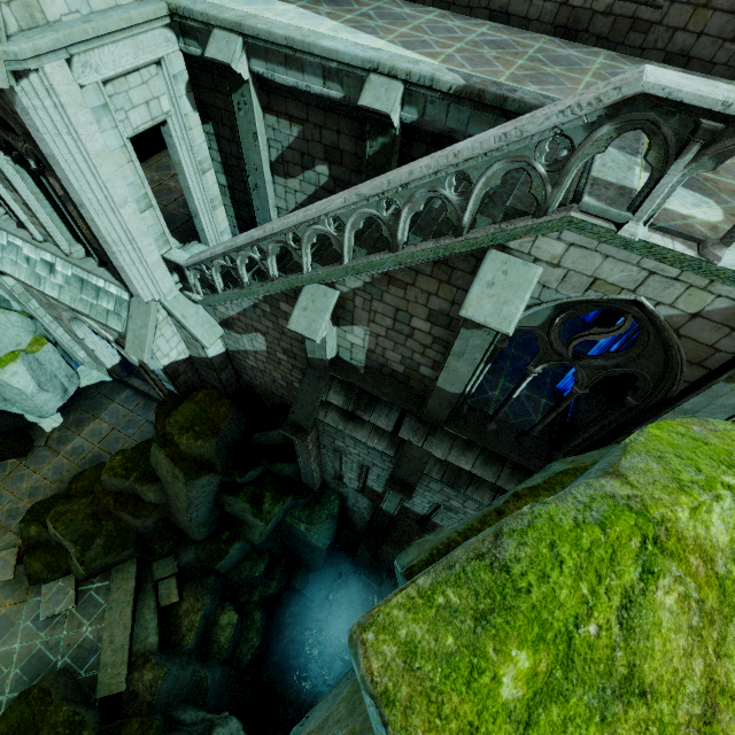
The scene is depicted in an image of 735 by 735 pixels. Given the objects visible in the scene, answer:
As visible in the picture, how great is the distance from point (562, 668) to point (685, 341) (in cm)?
437

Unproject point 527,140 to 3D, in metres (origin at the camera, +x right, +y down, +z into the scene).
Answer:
(1.72, -2.43, 3.94)

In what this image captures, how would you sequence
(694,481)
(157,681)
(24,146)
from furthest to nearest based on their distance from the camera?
(157,681) > (24,146) > (694,481)

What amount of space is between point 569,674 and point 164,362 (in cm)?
1183

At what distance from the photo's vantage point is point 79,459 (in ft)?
48.6

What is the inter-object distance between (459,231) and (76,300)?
1155 cm

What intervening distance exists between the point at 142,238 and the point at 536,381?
35.4 ft

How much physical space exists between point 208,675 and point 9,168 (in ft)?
51.2

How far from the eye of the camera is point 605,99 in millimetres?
3340

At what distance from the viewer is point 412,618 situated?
8.21 feet

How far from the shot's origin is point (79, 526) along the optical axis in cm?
1166

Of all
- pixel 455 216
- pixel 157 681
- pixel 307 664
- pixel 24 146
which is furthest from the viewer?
pixel 307 664

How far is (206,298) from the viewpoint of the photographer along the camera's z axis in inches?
392

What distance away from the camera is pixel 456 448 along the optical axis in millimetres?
8695

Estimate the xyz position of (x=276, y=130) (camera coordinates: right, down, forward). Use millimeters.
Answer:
(-2050, -5324, 8250)

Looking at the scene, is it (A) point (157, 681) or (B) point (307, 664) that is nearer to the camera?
(A) point (157, 681)

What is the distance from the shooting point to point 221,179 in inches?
400

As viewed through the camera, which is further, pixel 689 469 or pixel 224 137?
pixel 224 137

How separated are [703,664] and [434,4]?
11.6m

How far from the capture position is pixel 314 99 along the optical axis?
729 cm

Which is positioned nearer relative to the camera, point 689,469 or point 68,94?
point 689,469

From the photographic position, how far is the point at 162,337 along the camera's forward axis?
10.7 metres

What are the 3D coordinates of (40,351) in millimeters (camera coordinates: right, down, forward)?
(-12093, -574, 13602)
